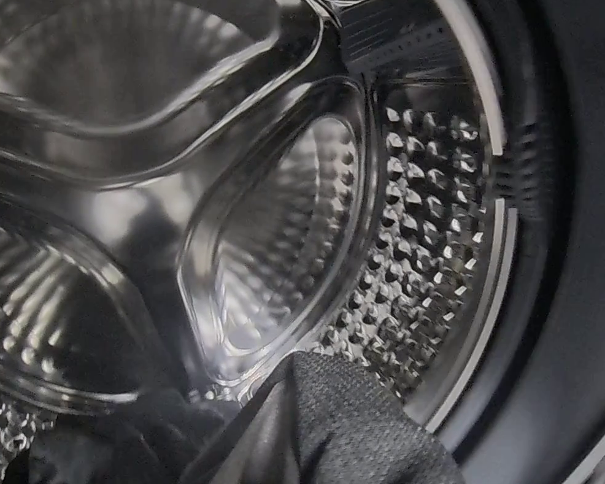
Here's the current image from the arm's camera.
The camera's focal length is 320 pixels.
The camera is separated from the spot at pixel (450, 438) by 15.5 centimetres.
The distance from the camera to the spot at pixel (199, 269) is 29.5 centimetres.
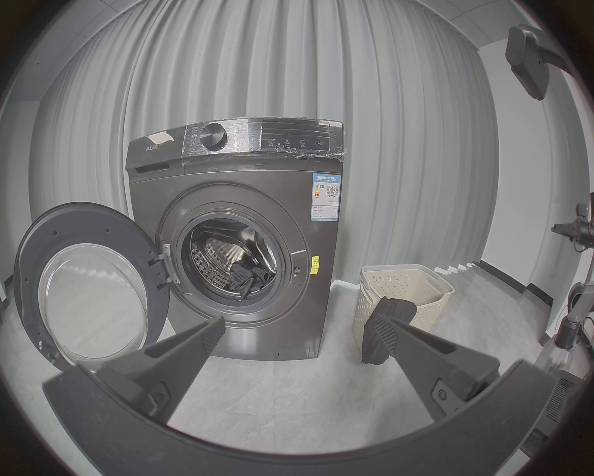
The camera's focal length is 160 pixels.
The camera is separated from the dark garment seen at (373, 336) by 46.6 centimetres.
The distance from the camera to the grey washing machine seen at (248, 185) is 35.0 centimetres.
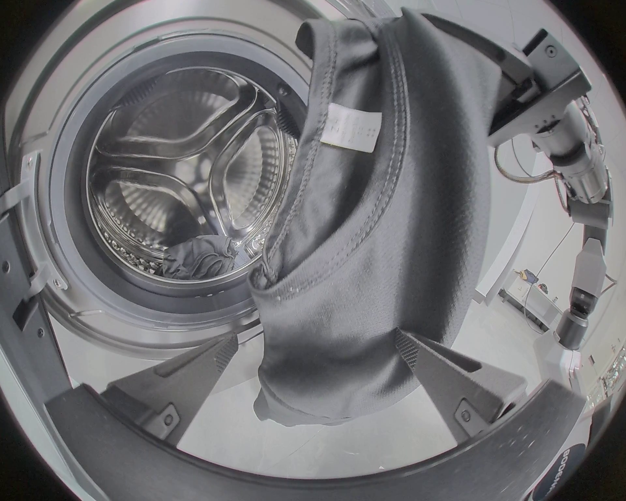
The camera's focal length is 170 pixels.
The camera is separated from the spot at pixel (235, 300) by 24.0 centimetres.
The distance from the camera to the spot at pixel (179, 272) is 27.9 centimetres.
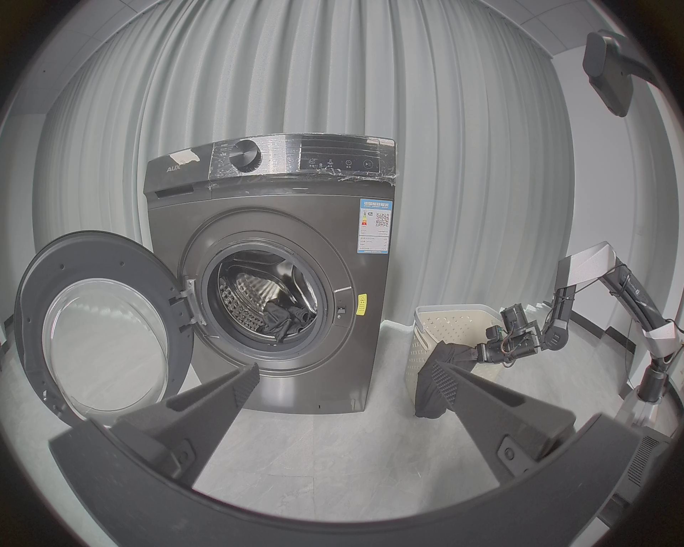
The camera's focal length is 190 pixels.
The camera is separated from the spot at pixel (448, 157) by 82.0 centimetres.
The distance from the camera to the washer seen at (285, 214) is 35.3 centimetres.
